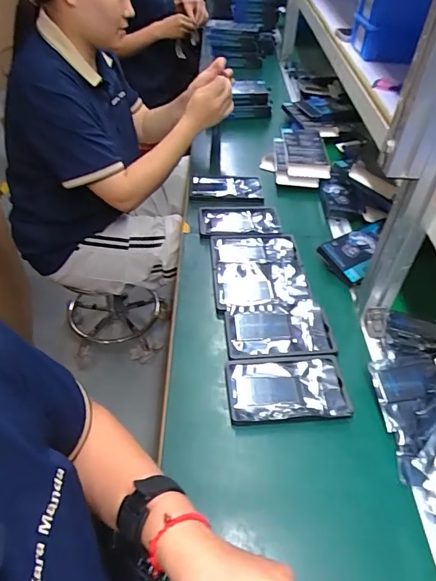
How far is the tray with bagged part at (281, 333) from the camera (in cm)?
63.7
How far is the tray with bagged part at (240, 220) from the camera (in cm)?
83.0
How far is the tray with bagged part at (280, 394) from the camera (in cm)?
56.9
